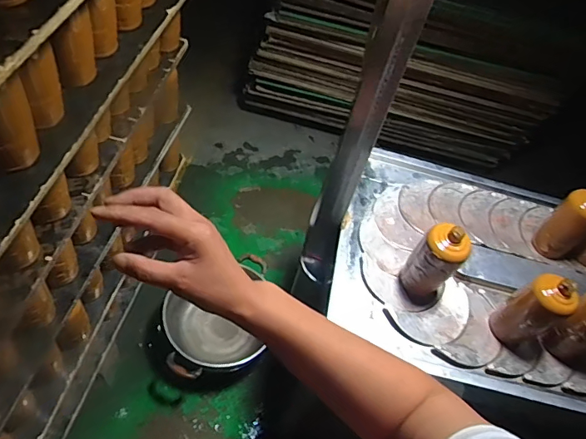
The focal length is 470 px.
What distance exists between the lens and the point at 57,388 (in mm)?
1071

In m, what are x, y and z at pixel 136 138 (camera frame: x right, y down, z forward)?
(-0.380, -0.198, 1.146)

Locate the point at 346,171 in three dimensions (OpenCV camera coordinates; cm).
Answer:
(10.2, -9.0, 88.1)

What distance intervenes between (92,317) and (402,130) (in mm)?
1465

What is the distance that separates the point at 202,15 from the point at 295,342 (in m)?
1.770

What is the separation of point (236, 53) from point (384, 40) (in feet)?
4.536

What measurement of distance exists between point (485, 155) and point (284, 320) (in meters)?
1.916

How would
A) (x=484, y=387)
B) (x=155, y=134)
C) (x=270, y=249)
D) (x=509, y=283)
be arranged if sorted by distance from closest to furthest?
(x=484, y=387), (x=509, y=283), (x=155, y=134), (x=270, y=249)

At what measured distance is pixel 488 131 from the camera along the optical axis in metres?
1.945

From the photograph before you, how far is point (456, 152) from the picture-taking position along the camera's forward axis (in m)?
2.113

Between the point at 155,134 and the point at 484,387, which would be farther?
the point at 155,134

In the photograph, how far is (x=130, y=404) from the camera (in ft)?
4.324

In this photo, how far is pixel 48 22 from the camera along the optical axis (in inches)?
21.43

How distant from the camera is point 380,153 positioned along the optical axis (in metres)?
1.134

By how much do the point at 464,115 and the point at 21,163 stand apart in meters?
1.705

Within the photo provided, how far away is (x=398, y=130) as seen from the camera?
203.8 cm

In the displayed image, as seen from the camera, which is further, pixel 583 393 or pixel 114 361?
pixel 114 361

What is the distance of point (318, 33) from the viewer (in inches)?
67.71

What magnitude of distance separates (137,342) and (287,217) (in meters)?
0.726

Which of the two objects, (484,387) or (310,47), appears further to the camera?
(310,47)

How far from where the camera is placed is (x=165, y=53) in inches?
45.30

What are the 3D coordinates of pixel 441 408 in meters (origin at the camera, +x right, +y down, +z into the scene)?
(0.132, 0.168, 0.412)

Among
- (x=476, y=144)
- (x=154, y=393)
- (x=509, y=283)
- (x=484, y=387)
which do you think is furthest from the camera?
(x=476, y=144)
